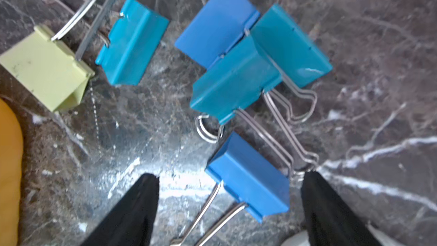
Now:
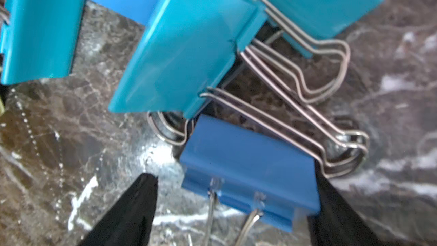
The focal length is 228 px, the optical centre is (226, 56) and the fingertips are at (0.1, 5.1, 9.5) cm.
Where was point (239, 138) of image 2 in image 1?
[249, 152]
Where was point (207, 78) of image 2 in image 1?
[239, 102]
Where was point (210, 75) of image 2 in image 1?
[241, 101]
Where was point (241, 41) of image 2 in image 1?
[266, 87]
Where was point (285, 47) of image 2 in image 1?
[282, 89]
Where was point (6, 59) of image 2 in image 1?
[102, 68]
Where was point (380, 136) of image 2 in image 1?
[326, 145]
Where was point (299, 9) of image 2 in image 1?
[291, 69]
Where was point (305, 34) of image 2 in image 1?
[292, 83]
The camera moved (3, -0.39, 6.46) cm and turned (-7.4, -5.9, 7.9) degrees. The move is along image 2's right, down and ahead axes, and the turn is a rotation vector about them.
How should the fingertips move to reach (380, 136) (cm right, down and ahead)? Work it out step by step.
Same point in image 1: (326, 145)
Lens distortion: small, but non-square pixels can throw off triangulation
Depth: about 9.2 cm
Right of the camera: about 6.2 cm
Down from the camera: about 3.0 cm
From the fingertips = (right, down, depth) - fingertips = (6.2, 3.0, 9.2) - (0.1, 5.1, 9.5) = (6.1, -2.1, -0.3) cm
Between the fingers? no
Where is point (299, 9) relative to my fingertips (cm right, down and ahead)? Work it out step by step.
Same point in image 1: (291, 69)
Lens distortion: small, but non-square pixels can throw off triangulation
Depth: about 7.8 cm
Right of the camera = (x - centre x) * depth / focal length = (299 - 226) * 7.8 / 228 = 2.5 cm
Down from the camera = (y - centre y) * depth / focal length = (9 - 56) * 7.8 / 228 = -1.6 cm
From the fingertips = (right, down, depth) - fingertips = (2.5, -1.6, 7.8) - (0.1, 5.1, 9.5) = (2.4, -6.7, -1.7) cm
Between the fingers? no
